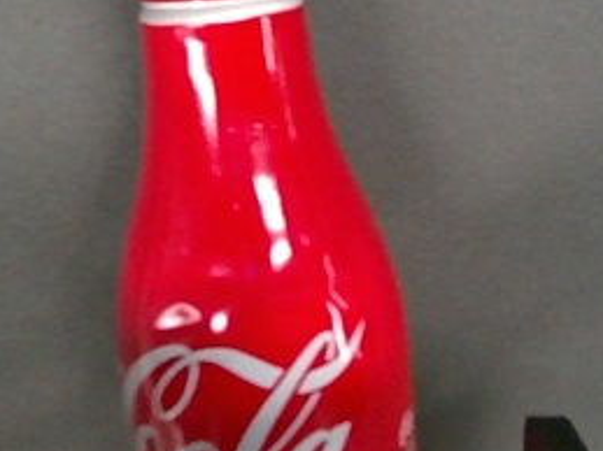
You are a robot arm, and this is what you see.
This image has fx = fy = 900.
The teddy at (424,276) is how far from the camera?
not in view

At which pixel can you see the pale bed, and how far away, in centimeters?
can't see any pale bed

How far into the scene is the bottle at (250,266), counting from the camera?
13.5 cm

